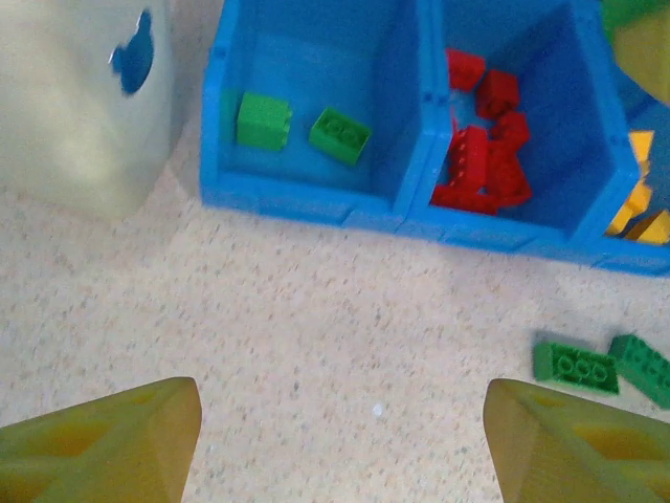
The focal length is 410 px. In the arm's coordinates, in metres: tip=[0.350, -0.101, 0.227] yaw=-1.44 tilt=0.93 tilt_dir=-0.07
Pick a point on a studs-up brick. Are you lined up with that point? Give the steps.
Studs-up brick: at (466, 67)
Spot straight below the gripper: (263, 424)
Offset right in the picture ≈ 0.177 m
Offset up in the picture ≈ 0.344 m
Picture right, in the arm's axes = (cos(yaw), sin(yaw)) = (cos(-1.44), sin(-1.44)) = (0.130, -0.991)
Picture up, in the arm's axes = (-sin(yaw), cos(yaw)) = (0.991, 0.130)
Move = offset right · picture right + offset up · picture up = 0.177 · (0.130, -0.991) + 0.344 · (0.991, 0.130) = (0.364, -0.131) m
Goal = tip + move = (0.350, -0.101) + (0.364, -0.131) = (0.714, -0.232) m
Length of the move = √(0.364² + (-0.131)²) = 0.387 m
Lined up (within 0.02 m)? 0.387 ≥ 0.02, so no
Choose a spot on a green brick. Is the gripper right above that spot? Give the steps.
Green brick: at (559, 364)
Spot straight below the gripper: (263, 424)
Offset right in the picture ≈ 0.232 m
Offset up in the picture ≈ 0.047 m
Picture right, in the arm's axes = (cos(yaw), sin(yaw)) = (cos(-1.44), sin(-1.44)) = (0.130, -0.991)
Picture up, in the arm's axes = (-sin(yaw), cos(yaw)) = (0.991, 0.130)
Move = offset right · picture right + offset up · picture up = 0.232 · (0.130, -0.991) + 0.047 · (0.991, 0.130) = (0.077, -0.224) m
Goal = tip + move = (0.350, -0.101) + (0.077, -0.224) = (0.427, -0.325) m
Length of the move = √(0.077² + (-0.224)²) = 0.237 m
Lined up (within 0.02 m)? 0.237 ≥ 0.02, so no
